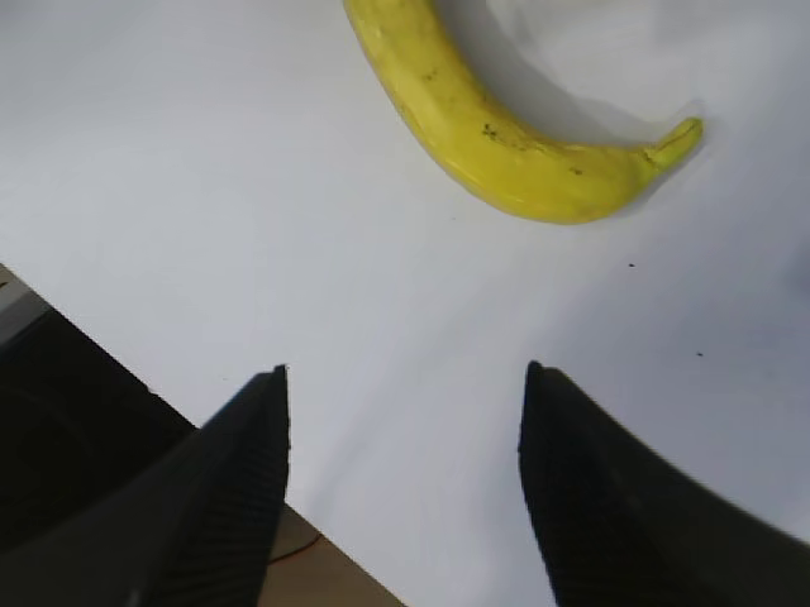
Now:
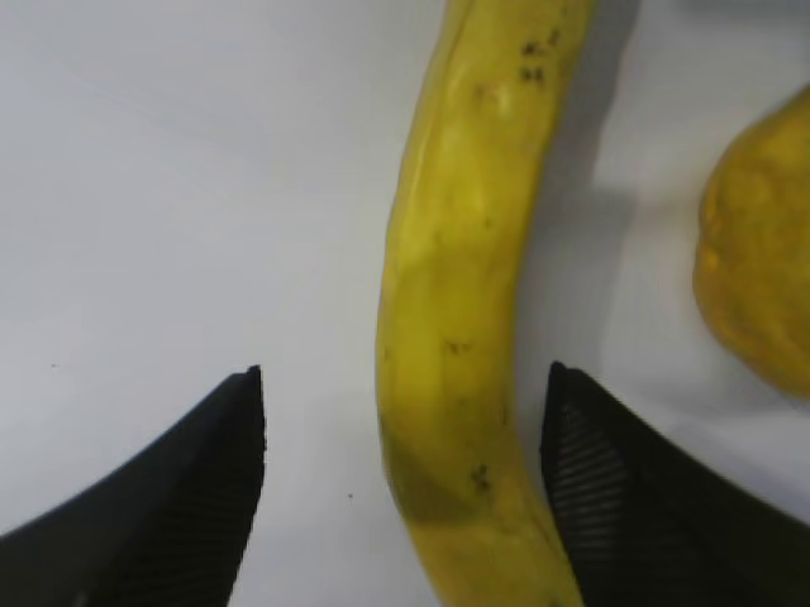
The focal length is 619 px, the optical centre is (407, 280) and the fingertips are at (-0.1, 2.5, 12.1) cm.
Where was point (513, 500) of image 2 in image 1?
[516, 133]
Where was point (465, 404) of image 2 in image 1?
[454, 100]
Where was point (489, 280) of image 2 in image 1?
[423, 33]
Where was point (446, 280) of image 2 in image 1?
[401, 46]
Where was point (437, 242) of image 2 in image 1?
[384, 33]
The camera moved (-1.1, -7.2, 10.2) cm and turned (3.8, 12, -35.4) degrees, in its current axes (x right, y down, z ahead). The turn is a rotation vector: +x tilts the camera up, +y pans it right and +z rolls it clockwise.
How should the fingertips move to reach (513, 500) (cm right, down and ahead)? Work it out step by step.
In image 1: (516, 133)
Lens distortion: small
Corrected for the turn = (516, 133) rotated by (-3.8, -12, 35.4) degrees = (443, 225)
Disparity in y = 225 - 500 = -275 px
Pixels from centre = 225 - 280 = -55 px
Depth = (focal length * move down - pixels from centre * move ahead) / disparity = (619 * (-7.2) - (-55) * 10.2) / (-275) = (-4456.8 - (-561)) / (-275) = -3895.8 / (-275) = 14.2 cm
Right of the camera = (x - centre x) * depth / focal length = (513 - 407) * 14.2 / 619 = 2.4 cm
Down from the camera = (y - centre y) * depth / focal length = (500 - 280) * 14.2 / 619 = 5.0 cm
Offset = (right, down, depth) - fingertips = (2.4, 5.0, 14.2) - (-0.1, 2.5, 12.1) = (2.5, 2.5, 2.1) cm
Is that point where the fingertips would close? no
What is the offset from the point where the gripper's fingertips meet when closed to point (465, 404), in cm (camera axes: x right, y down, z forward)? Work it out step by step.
In image 1: (454, 100)
Lens distortion: small
Corrected for the turn = (454, 100) rotated by (-3.8, -12, 35.4) degrees = (414, 163)
Disparity in y = 163 - 404 = -241 px
Pixels from centre = 163 - 280 = -117 px
Depth = (focal length * move down - pixels from centre * move ahead) / disparity = (619 * (-7.2) - (-117) * 10.2) / (-241) = (-4456.8 - (-1193.4)) / (-241) = -3263.4 / (-241) = 13.5 cm
Right of the camera = (x - centre x) * depth / focal length = (465 - 407) * 13.5 / 619 = 1.3 cm
Down from the camera = (y - centre y) * depth / focal length = (404 - 280) * 13.5 / 619 = 2.7 cm
Offset = (right, down, depth) - fingertips = (1.3, 2.7, 13.5) - (-0.1, 2.5, 12.1) = (1.4, 0.2, 1.4) cm
Is that point where the fingertips would close? maybe
